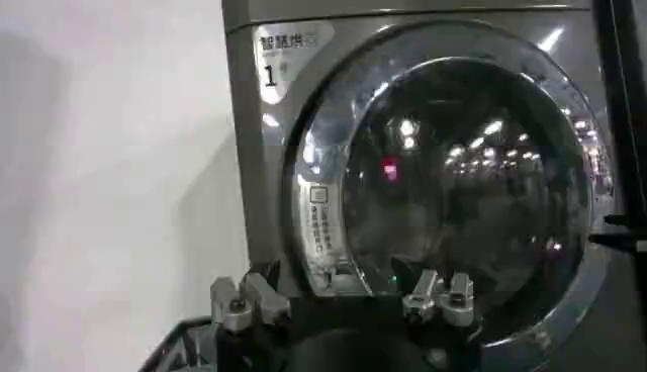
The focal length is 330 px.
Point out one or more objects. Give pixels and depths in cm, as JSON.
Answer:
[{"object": "closed dryer door", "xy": [455, 191], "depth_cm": 58.2}]

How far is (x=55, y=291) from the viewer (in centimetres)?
123.8

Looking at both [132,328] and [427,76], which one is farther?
[132,328]

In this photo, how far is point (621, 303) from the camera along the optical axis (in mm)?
596

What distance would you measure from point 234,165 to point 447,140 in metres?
0.934

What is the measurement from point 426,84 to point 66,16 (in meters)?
1.474

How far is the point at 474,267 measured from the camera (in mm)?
583

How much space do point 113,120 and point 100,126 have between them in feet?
0.178

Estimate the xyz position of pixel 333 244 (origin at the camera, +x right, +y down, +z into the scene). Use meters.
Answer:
(0.018, 0.089, 0.512)

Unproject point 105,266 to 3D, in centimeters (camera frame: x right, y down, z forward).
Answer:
(-82.0, 30.4, 125.8)

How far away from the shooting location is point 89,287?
4.098 ft

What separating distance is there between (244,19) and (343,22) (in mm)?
155

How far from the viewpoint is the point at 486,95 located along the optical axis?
0.559m

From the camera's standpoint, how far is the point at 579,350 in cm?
58.8

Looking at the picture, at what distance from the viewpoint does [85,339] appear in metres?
1.239

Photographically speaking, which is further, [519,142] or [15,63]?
[15,63]

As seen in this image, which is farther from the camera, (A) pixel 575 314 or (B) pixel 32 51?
(B) pixel 32 51

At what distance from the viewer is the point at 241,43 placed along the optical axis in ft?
1.717
